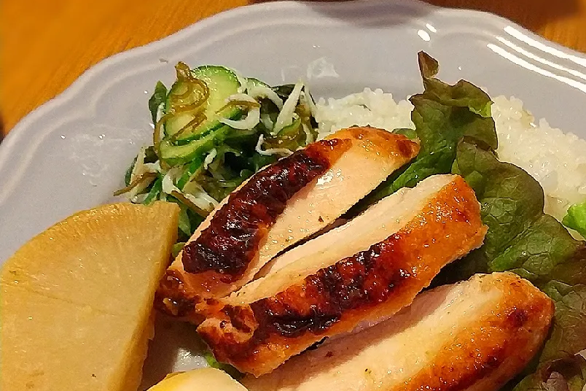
- farthest of the cucumber salad @ <215, 138> and the browned chicken piece @ <409, 365>: the cucumber salad
- width across the sliced cucumber @ <205, 114>: 2.9 centimeters
